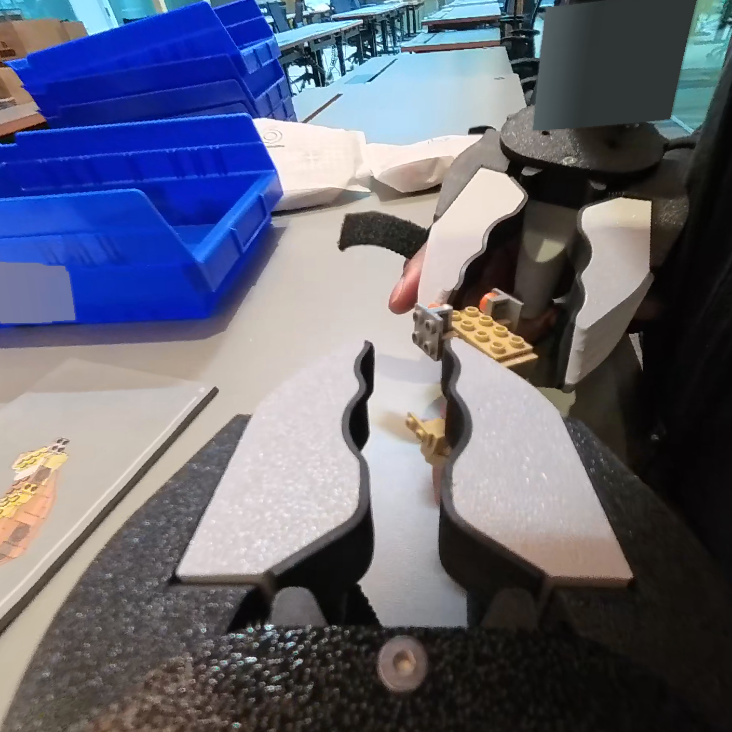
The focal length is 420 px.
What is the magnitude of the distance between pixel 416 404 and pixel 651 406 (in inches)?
5.11

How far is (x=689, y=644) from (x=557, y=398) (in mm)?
194

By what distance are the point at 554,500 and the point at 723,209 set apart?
17.5cm

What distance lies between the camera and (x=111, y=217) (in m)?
0.29

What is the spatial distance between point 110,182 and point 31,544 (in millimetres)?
406

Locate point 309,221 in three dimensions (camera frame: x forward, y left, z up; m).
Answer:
(0.479, 0.058, 0.160)

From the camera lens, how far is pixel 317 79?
4642mm

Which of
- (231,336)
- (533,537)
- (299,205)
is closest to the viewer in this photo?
(533,537)

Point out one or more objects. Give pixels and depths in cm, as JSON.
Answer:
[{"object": "open instruction booklet", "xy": [35, 489], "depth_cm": 23.7}]

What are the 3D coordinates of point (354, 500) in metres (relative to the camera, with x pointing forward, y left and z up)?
(0.074, 0.001, -0.024)

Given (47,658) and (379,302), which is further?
(379,302)

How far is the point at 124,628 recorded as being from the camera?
5.9cm

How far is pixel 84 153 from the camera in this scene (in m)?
0.47

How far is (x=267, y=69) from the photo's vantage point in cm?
65.0

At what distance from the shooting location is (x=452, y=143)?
0.52m

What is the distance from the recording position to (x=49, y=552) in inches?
8.14

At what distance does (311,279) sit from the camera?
37.6cm

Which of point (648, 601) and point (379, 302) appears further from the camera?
point (379, 302)
